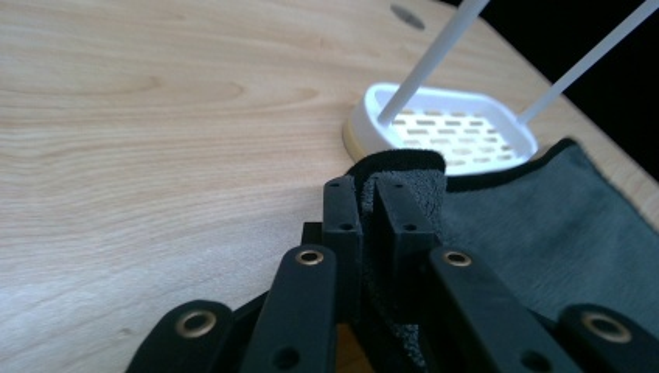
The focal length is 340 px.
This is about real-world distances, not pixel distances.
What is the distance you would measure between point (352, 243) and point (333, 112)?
14.7 centimetres

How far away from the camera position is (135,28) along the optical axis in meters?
0.181

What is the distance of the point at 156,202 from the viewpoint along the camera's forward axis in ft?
0.414

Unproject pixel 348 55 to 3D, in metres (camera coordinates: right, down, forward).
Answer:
(0.015, -0.107, 0.273)

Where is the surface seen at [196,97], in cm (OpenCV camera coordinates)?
(-6.7, -4.5, 16.9)

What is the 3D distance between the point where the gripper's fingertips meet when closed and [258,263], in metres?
0.050

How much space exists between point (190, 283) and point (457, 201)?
15.8cm

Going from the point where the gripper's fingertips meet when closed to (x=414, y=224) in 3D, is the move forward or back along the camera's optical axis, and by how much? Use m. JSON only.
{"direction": "back", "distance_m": 0.034}

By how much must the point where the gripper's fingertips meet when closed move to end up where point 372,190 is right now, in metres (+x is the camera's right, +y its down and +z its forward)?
(0.004, -0.001, -0.002)

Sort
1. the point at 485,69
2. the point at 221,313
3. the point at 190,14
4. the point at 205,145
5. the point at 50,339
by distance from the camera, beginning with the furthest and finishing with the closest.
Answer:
the point at 485,69 → the point at 190,14 → the point at 205,145 → the point at 50,339 → the point at 221,313

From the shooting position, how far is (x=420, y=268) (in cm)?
7.7

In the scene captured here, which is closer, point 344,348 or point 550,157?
point 344,348

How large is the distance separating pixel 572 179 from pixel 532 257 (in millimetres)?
122

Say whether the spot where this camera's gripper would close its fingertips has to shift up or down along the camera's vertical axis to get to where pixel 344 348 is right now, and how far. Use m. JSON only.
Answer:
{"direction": "down", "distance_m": 0.048}

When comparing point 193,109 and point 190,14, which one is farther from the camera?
point 190,14

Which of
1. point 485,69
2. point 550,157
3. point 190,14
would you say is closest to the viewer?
point 190,14

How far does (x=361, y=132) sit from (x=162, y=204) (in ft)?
0.343

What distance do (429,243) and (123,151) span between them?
0.122 metres

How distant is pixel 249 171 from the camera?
0.507ft

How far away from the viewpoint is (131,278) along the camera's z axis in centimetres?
10.7

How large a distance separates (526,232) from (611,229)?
0.095 metres

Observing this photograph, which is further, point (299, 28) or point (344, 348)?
point (299, 28)

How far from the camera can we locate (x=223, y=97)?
0.582 ft

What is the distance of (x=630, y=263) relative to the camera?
0.753ft

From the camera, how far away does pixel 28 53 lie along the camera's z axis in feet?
0.463

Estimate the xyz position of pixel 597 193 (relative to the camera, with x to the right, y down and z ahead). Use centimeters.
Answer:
(22.5, 0.5, 28.1)

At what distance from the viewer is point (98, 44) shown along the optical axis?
6.36 inches
